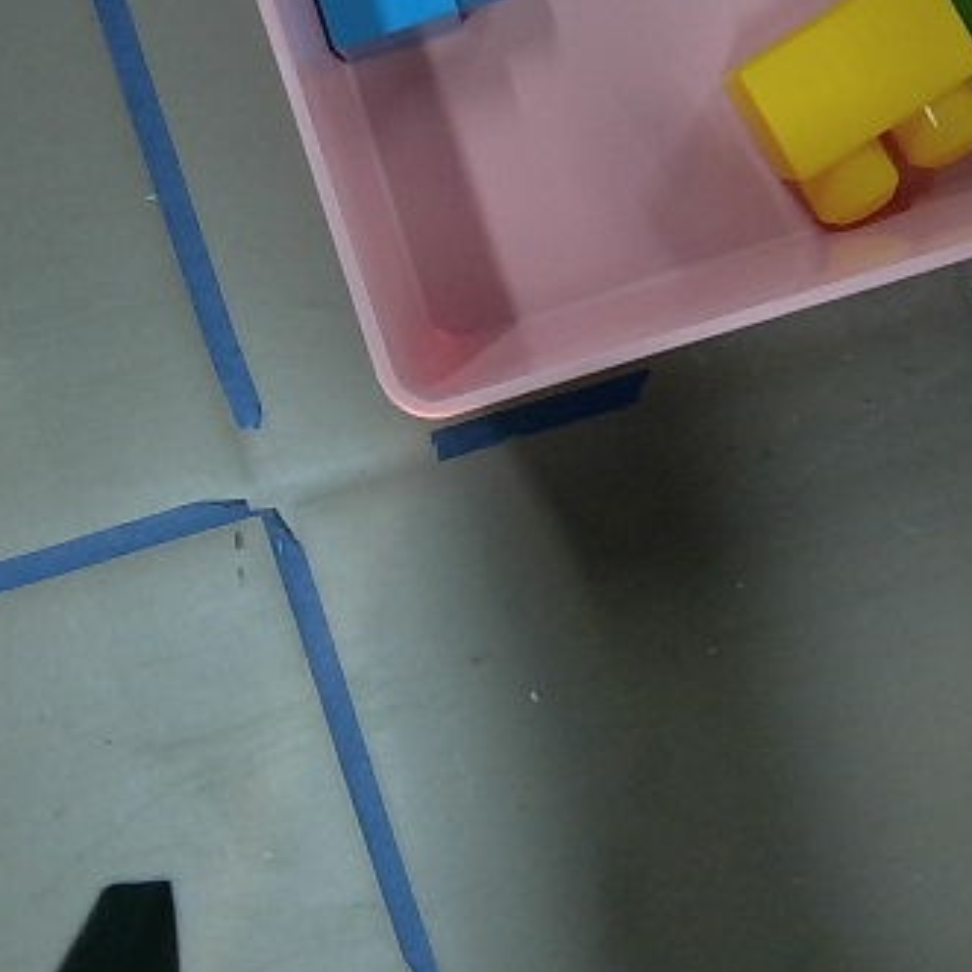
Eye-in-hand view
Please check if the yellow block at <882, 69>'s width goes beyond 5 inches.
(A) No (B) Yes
(A)
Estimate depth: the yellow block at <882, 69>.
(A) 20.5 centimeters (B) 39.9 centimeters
(B)
